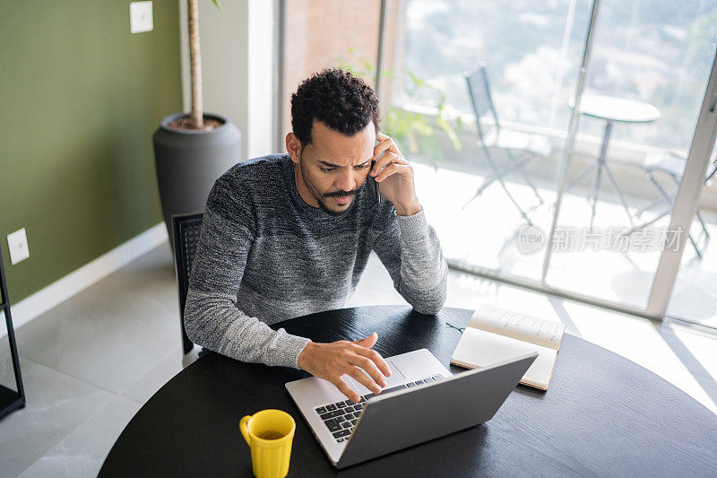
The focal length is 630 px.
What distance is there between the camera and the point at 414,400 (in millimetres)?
965

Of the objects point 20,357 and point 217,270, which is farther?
point 20,357

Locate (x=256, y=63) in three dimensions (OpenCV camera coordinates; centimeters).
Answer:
(-53, -92, 329)

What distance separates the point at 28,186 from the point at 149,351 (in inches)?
33.0

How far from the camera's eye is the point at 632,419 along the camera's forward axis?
1238 millimetres

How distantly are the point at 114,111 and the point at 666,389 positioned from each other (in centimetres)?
259

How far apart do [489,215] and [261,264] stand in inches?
82.1

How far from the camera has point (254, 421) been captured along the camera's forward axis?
3.29 ft

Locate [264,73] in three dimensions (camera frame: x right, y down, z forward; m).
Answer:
(-0.50, -0.89, 3.38)

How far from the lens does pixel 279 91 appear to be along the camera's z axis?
3523mm

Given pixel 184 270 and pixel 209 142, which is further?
pixel 209 142

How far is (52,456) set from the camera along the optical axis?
2010 mm

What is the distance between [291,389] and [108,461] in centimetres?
34

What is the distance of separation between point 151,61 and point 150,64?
0.01m

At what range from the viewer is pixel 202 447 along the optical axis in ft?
3.55

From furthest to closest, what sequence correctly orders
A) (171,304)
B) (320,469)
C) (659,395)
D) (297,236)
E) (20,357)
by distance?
(171,304) → (20,357) → (297,236) → (659,395) → (320,469)

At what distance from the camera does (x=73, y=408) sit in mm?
2225

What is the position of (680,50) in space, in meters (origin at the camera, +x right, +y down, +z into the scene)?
(1.36, -0.79, 2.66)

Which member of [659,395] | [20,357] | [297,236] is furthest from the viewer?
[20,357]

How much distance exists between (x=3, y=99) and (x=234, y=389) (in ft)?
5.88

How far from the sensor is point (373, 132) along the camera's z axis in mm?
1451

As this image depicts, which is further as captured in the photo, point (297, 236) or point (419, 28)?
point (419, 28)

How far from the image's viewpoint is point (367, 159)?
1.45 m
